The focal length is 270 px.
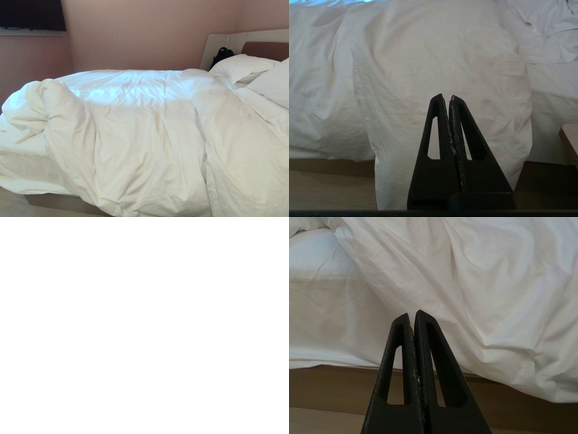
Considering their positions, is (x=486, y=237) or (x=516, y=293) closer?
(x=516, y=293)

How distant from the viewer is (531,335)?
0.436 meters

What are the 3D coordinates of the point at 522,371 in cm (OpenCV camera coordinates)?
(13.6, 7.3, 45.2)

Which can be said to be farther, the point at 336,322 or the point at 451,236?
the point at 336,322

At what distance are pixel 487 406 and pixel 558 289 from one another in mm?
435

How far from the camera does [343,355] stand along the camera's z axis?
617 millimetres

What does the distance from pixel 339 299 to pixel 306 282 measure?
3.04 inches

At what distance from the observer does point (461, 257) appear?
471 millimetres

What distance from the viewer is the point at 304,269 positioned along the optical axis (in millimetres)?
525

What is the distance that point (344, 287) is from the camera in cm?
53.8

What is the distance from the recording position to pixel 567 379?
49.2 centimetres

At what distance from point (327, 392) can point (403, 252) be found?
0.562 meters

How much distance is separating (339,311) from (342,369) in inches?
6.56

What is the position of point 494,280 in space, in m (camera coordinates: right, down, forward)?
(0.095, -0.071, 0.461)

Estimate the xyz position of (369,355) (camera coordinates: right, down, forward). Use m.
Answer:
(-0.146, 0.069, 0.605)

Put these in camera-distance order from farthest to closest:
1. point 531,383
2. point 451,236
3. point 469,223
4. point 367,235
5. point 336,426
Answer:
1. point 336,426
2. point 469,223
3. point 451,236
4. point 531,383
5. point 367,235

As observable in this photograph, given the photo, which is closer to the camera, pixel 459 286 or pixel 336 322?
pixel 459 286

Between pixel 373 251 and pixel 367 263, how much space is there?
0.071 feet

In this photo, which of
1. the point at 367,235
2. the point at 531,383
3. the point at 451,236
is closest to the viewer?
the point at 367,235

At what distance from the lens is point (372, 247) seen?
42.1 cm

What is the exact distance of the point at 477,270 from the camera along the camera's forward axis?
46.3cm

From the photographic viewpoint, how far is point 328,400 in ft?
2.702

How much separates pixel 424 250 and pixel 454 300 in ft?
0.306
